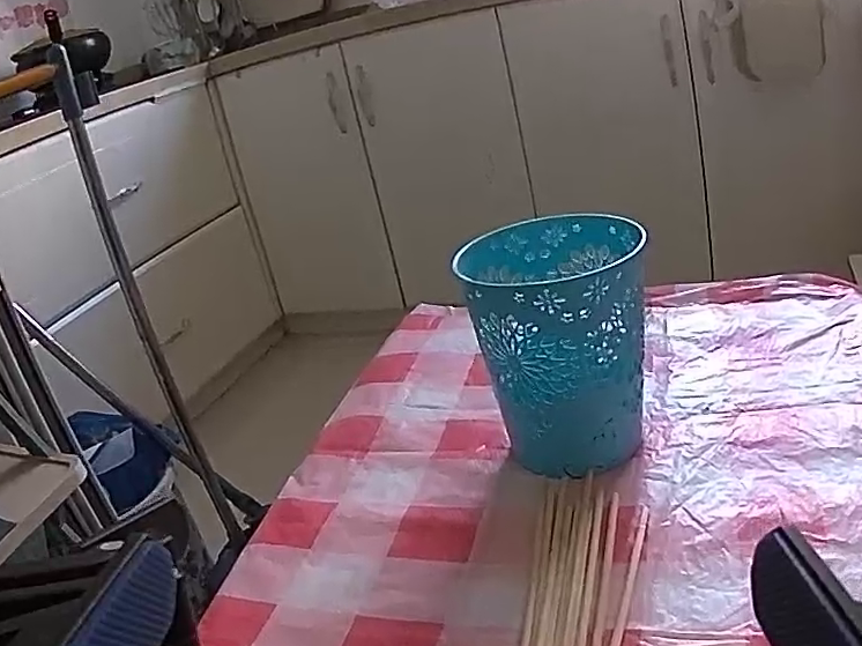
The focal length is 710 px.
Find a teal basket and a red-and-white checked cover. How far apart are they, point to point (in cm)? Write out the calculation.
Teal basket: pixel (551, 286), depth ≈ 42.2 cm
Red-and-white checked cover: pixel (372, 609), depth ≈ 41.5 cm
Difference in the image plane ≈ 22.6 cm
Depth difference = 42.2 - 41.5 = 0.7 cm
Total distance = √(difference in the image plane² + depth difference²) = √(22.6² + 0.7²) = 22.6 cm
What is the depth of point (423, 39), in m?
1.41
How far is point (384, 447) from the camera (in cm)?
57.8
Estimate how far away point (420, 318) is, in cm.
79.1
